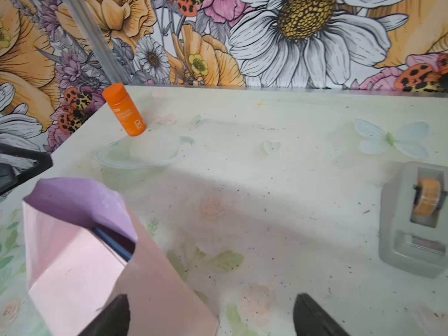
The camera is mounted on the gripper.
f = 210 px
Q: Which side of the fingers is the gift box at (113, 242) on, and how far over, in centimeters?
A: 9.1cm left.
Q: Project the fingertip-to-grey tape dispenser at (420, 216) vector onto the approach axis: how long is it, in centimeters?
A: 13.0cm.
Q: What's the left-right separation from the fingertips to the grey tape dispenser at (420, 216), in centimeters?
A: 23.8cm right.
